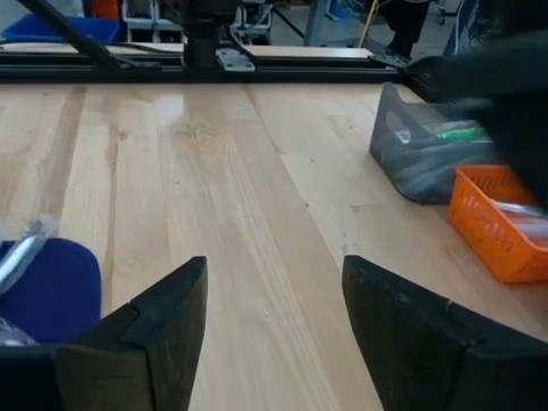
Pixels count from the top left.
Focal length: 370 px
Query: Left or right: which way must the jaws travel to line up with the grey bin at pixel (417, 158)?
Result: Right for the grey bin at pixel (417, 158).
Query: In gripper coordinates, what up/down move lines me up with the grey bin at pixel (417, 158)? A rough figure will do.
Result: Shift 0.03 m down.
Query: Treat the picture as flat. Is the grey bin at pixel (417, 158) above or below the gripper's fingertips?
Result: The grey bin at pixel (417, 158) appears above the gripper's fingertips in the picture.
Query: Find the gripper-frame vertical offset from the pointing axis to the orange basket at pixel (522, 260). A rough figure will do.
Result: Shift 0.09 m down.
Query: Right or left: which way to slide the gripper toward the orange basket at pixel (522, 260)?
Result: I'm going with right.
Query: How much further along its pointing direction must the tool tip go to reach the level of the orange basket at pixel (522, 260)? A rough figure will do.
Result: 0.16 m or so.
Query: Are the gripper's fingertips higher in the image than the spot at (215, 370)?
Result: Yes.
